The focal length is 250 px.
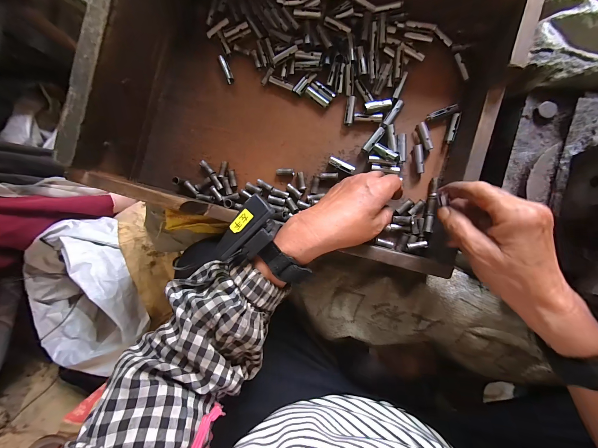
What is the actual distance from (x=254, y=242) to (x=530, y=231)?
0.23 meters

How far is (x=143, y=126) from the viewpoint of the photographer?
36.5 cm

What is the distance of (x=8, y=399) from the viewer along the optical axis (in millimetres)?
745

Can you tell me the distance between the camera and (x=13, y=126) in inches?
26.13

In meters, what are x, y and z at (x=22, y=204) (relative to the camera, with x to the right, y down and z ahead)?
(-0.591, -0.042, 0.537)

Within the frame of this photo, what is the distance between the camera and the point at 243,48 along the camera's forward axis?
35.4 centimetres

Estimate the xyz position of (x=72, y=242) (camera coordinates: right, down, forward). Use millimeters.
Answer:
(-475, 39, 528)

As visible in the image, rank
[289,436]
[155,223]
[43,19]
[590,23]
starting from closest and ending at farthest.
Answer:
[289,436] → [590,23] → [155,223] → [43,19]

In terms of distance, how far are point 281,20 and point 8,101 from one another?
882 mm

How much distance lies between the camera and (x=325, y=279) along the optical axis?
355mm

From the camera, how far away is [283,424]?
26.5 centimetres

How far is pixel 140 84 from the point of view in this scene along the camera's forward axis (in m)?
0.34

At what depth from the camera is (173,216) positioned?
377 mm

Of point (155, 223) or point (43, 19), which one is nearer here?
point (155, 223)

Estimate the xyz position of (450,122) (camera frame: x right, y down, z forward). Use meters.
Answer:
(0.200, -0.134, 0.331)

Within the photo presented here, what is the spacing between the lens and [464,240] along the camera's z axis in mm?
229

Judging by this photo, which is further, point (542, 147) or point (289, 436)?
point (542, 147)

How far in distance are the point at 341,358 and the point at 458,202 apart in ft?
1.38

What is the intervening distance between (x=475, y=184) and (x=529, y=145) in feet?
0.44

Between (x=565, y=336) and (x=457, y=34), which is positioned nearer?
(x=565, y=336)

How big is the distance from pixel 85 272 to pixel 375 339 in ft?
1.81

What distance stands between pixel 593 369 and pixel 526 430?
0.31m

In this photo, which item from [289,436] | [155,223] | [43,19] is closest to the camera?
[289,436]
